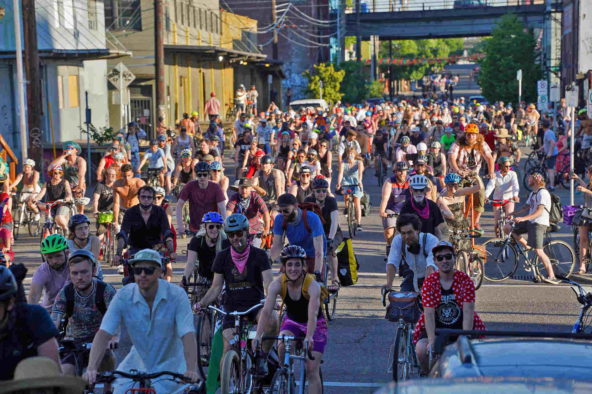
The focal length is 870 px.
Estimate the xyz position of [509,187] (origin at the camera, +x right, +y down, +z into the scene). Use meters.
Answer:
(3.86, -0.16, 15.70)

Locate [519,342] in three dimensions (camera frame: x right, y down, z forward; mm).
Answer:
(1083, 707, 4223)

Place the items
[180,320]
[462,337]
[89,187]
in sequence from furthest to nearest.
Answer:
[89,187]
[180,320]
[462,337]

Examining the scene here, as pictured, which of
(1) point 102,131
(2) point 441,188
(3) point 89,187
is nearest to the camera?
(2) point 441,188

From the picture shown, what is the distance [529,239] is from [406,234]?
5235 millimetres

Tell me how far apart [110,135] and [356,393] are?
71.5ft

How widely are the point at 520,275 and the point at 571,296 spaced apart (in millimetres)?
1552

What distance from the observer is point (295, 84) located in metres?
78.1

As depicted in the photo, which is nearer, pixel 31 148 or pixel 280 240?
pixel 280 240

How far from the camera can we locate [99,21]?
1443 inches

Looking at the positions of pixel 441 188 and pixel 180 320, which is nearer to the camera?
pixel 180 320

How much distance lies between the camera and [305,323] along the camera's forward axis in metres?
7.07

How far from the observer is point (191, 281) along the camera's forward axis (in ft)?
39.0

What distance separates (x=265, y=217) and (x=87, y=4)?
84.7ft

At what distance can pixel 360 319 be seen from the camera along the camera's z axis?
11.0m

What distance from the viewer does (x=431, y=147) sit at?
1994 cm

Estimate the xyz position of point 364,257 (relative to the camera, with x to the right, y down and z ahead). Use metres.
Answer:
(1.20, 1.07, 15.36)

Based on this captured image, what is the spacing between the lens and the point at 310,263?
9.91 metres

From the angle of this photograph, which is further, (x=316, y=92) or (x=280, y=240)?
(x=316, y=92)

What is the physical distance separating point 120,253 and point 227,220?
2.70m

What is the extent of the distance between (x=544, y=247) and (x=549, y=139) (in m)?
10.3

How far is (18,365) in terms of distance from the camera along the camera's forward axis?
12.1 feet

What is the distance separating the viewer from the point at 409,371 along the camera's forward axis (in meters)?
7.82
